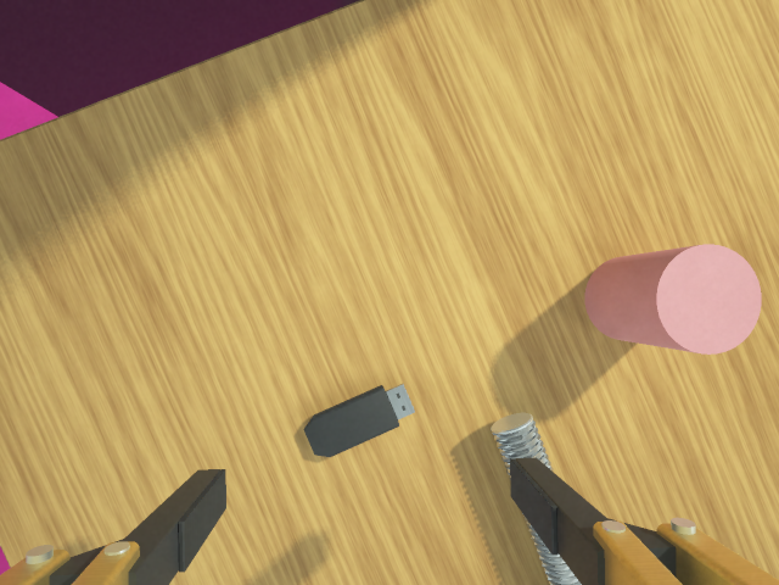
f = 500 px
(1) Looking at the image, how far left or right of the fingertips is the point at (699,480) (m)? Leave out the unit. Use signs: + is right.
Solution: 0.161
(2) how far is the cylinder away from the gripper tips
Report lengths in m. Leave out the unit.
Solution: 0.129
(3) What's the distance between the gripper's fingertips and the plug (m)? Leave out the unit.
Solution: 0.070
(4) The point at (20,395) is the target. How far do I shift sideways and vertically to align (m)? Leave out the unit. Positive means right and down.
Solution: (-0.156, -0.014)
